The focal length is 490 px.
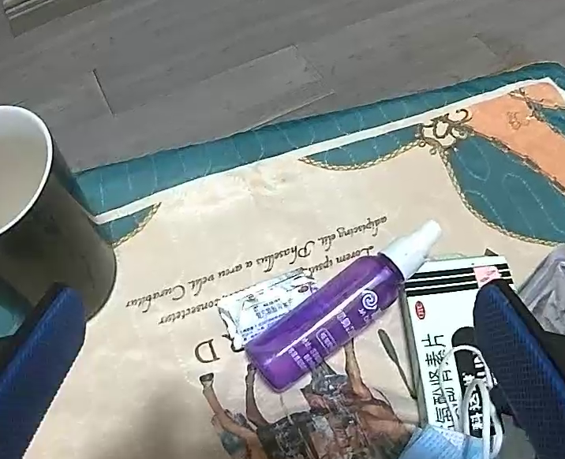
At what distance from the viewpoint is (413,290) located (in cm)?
27.2

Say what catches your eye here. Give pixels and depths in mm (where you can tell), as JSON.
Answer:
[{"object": "black mug", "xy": [2, 208]}, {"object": "small white sachet", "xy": [271, 307], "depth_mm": 276}]

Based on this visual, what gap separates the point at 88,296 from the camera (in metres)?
0.260

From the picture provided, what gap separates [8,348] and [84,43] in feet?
2.570

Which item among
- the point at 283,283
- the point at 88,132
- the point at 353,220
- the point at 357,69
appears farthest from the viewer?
the point at 357,69

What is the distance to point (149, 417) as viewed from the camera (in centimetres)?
25.0

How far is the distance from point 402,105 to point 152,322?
239 millimetres

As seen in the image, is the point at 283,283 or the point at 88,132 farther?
the point at 88,132

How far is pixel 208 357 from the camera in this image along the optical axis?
0.885 ft

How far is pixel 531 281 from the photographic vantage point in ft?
0.887

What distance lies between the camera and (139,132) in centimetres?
64.3

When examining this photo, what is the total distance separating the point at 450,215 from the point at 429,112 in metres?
0.088

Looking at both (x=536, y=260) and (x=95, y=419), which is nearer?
(x=95, y=419)

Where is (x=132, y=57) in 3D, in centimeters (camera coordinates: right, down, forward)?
(-24.1, -27.1, 71.7)

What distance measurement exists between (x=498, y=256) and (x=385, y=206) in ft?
0.272

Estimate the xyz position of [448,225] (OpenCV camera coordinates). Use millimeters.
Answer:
(111, 0, 313)

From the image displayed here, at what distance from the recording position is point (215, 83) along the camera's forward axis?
2.258 feet

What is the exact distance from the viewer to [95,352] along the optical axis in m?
0.267
